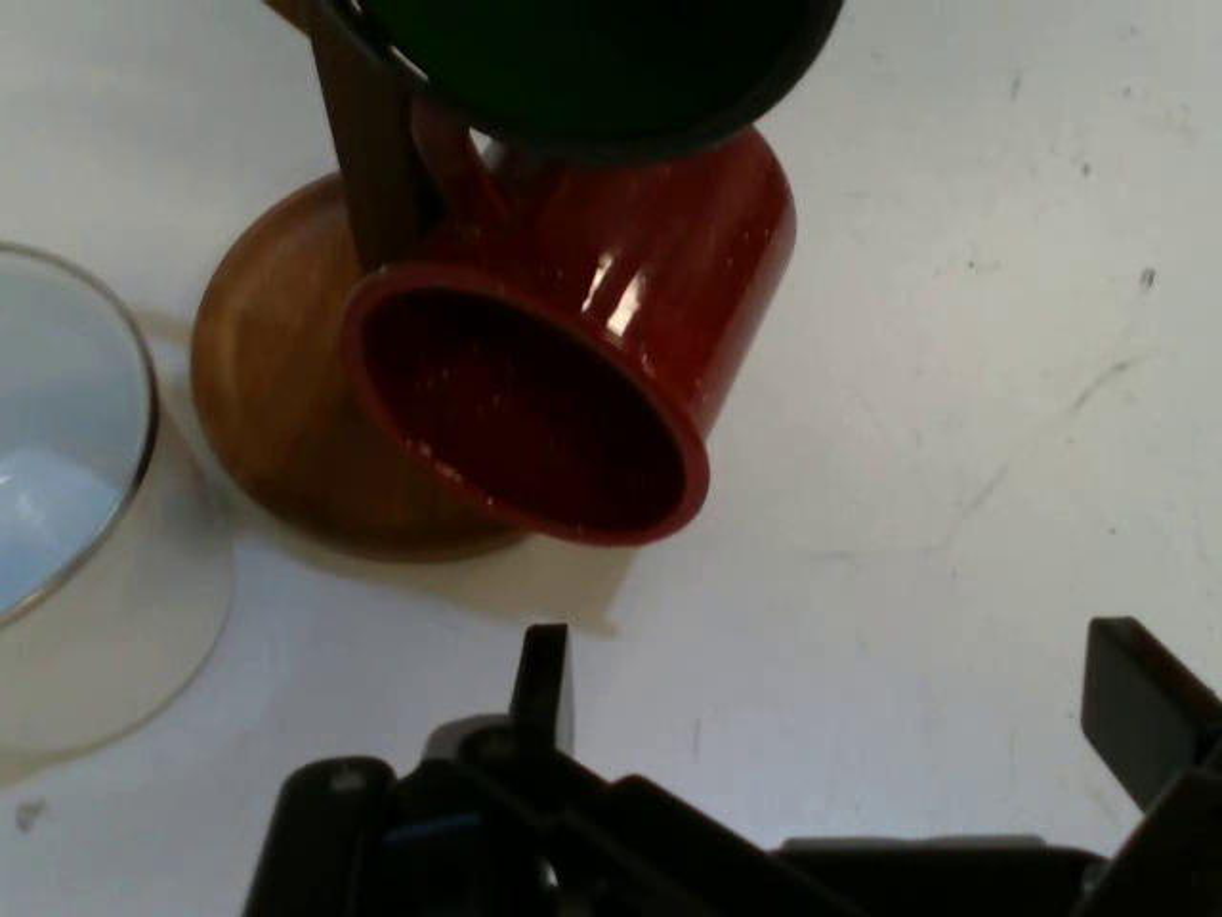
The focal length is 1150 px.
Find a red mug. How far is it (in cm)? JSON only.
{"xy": [548, 354], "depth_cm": 34.4}
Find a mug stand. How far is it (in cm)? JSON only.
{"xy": [287, 428], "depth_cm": 36.7}
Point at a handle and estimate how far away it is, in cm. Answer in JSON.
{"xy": [478, 205], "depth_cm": 26.3}
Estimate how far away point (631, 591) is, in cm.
35.5
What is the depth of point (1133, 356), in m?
0.401
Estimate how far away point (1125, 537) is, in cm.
37.0
